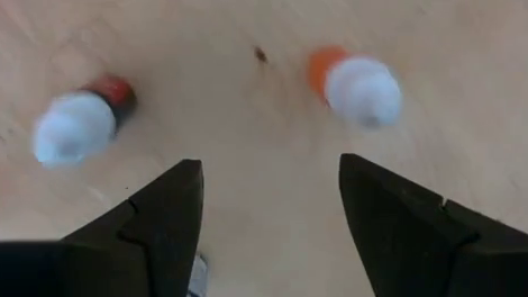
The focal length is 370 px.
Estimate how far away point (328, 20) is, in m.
0.130
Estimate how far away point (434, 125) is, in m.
0.142
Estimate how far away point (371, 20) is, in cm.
13.0
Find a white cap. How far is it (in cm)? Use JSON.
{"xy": [74, 129], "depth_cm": 10.6}
